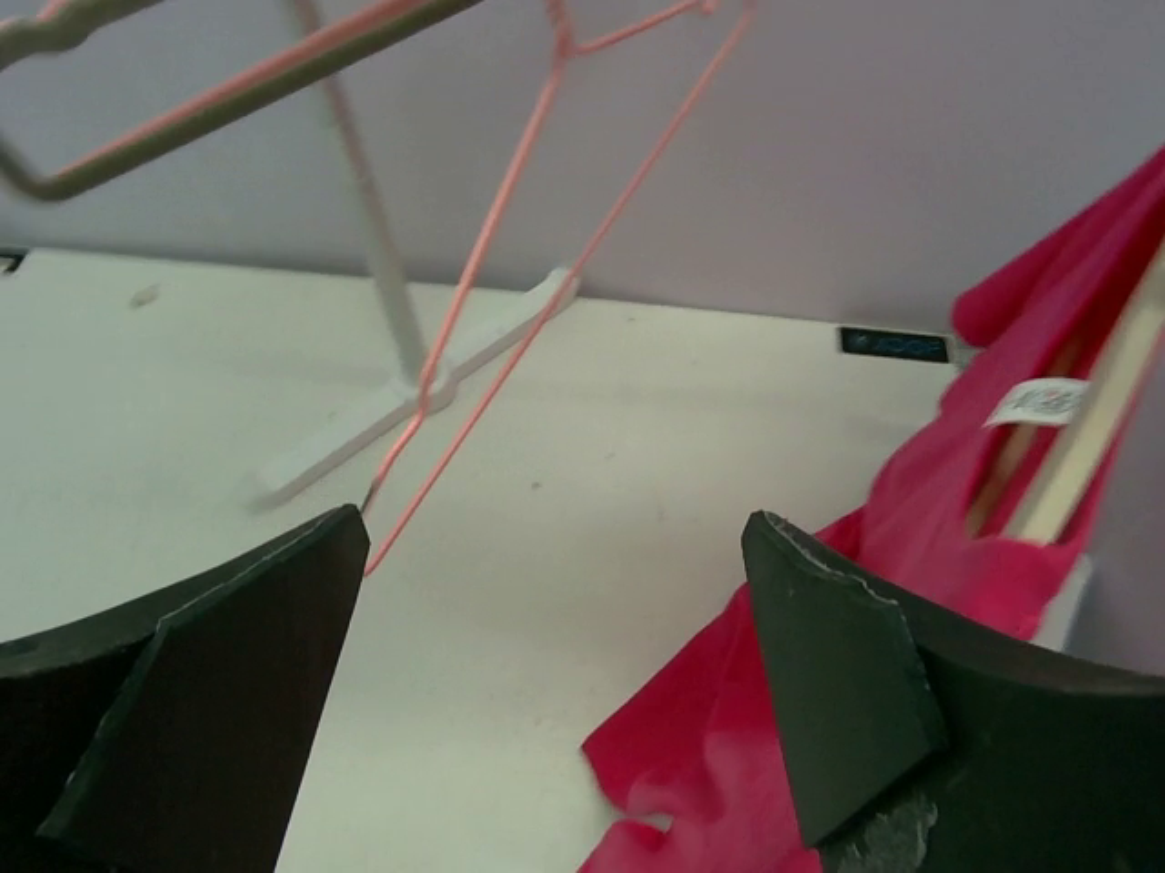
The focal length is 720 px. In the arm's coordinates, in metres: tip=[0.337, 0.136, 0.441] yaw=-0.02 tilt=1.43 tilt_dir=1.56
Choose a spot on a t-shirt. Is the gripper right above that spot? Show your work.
T-shirt: at (688, 753)
Spot straight below the gripper: (595, 772)
Error right in the picture ≈ 0.066 m
Error up in the picture ≈ 0.010 m
Picture right, in the arm's axes = (cos(yaw), sin(yaw)) = (cos(-0.02), sin(-0.02)) = (1.000, -0.020)
Picture up, in the arm's axes = (-sin(yaw), cos(yaw)) = (0.020, 1.000)
Move = error right · picture right + error up · picture up = 0.066 · (1.000, -0.020) + 0.010 · (0.020, 1.000) = (0.066, 0.009) m
New position = tip + move = (0.337, 0.136) + (0.066, 0.009) = (0.403, 0.145) m
Distance to move = √(0.066² + 0.009²) = 0.067 m
Lined up (within 0.02 m)? 0.067 ≥ 0.02, so no
